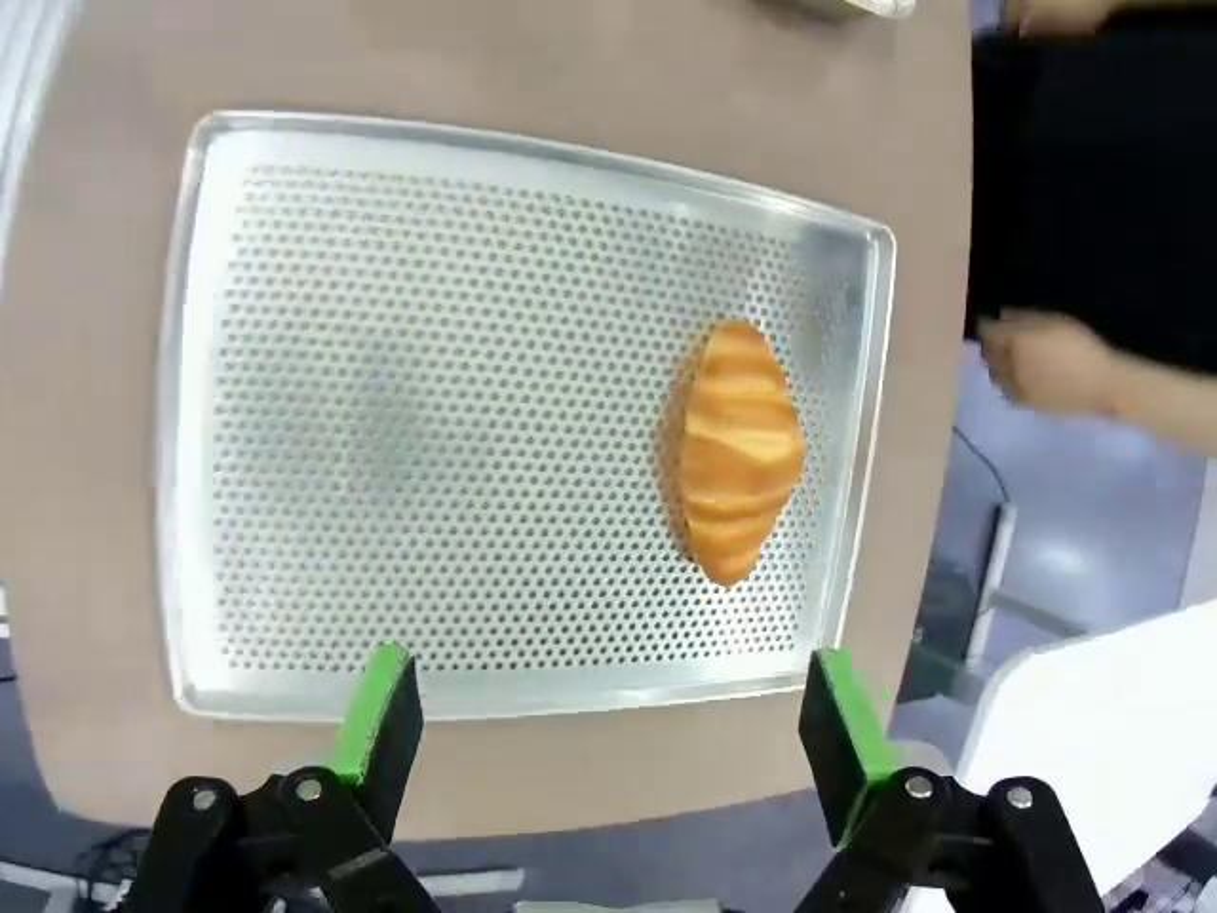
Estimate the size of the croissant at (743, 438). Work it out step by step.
Physical span ~ 13.8 cm
Endpoints: (724, 585), (758, 332)
Apparent span = sqrt((758 - 724)**2 + (585 - 332)**2) = 255 px
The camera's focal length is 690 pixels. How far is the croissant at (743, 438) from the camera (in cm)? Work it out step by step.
Depth = focal length * physical span / apparent span = 690 * 13.8 / 255 = 37.3 cm
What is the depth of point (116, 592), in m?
0.294
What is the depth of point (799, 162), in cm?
37.7
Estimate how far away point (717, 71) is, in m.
0.350
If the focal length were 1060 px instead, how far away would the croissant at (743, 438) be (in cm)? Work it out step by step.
Depth = focal length * physical span / apparent span = 1060 * 13.8 / 255 = 57.4 cm
